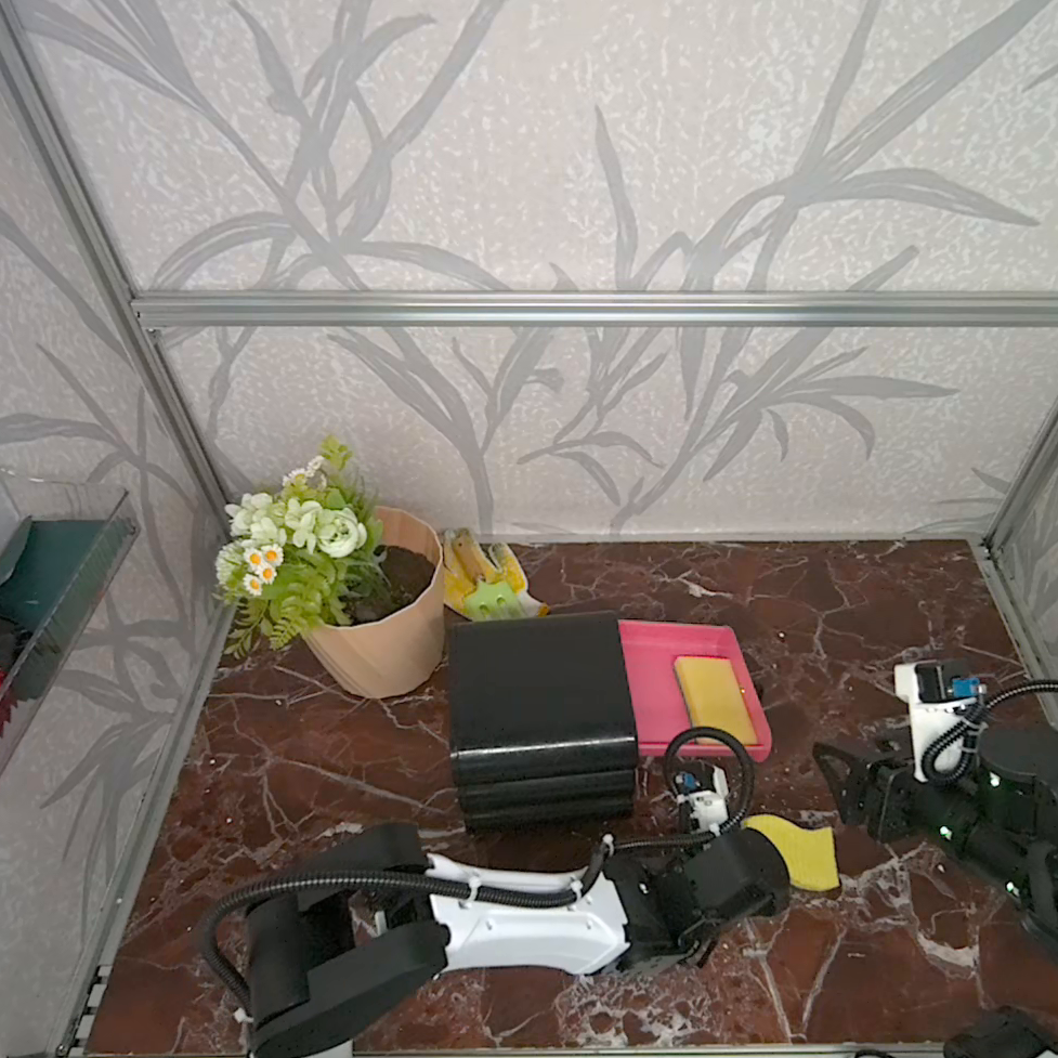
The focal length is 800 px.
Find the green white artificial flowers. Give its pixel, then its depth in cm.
(294, 553), 81.4 cm
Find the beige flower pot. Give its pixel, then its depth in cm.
(384, 652), 94.3 cm
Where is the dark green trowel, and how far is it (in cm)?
(48, 570), 76.8 cm
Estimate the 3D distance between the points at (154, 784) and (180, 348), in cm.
55.9
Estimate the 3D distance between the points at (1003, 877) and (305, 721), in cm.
81.0
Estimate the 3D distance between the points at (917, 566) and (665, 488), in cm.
39.9
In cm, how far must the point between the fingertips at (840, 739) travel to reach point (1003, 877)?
18.9
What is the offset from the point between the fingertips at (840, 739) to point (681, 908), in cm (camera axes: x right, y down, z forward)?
-15.4, 12.0, -8.6
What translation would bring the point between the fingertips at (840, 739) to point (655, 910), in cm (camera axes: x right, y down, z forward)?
-17.5, 11.8, -9.5
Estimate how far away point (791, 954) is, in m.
0.847
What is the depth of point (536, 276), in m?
0.954
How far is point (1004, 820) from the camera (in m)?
0.530
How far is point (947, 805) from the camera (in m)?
0.596
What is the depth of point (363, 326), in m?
1.000
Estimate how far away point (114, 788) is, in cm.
96.1
